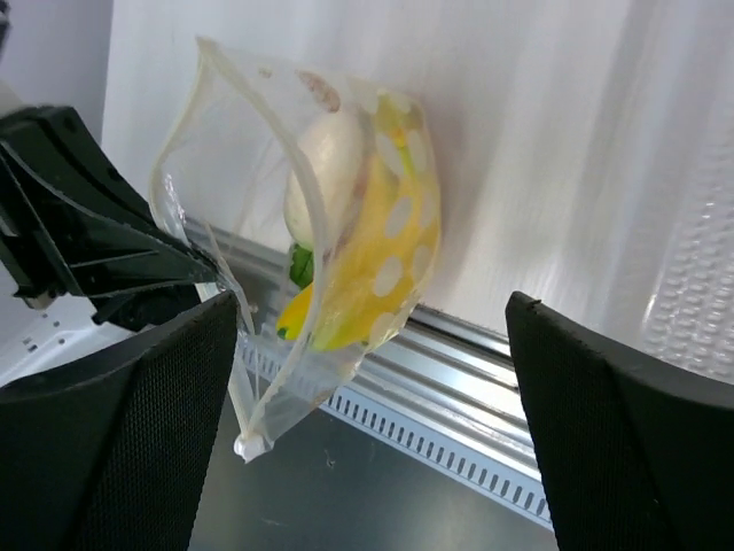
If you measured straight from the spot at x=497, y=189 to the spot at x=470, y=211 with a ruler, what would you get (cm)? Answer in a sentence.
The distance of the spot at x=497, y=189 from the spot at x=470, y=211 is about 3.1 cm.
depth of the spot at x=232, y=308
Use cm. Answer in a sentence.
The camera is separated from the spot at x=232, y=308 by 13.7 cm.
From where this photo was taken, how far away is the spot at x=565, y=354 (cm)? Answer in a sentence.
The camera sees the spot at x=565, y=354 at a depth of 10.1 cm.
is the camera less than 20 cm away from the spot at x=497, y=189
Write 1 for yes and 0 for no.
0
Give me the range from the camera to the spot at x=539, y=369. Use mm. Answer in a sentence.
The estimated depth of the spot at x=539, y=369 from the camera is 115 mm.
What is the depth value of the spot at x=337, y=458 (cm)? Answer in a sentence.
The spot at x=337, y=458 is at a depth of 51.6 cm.
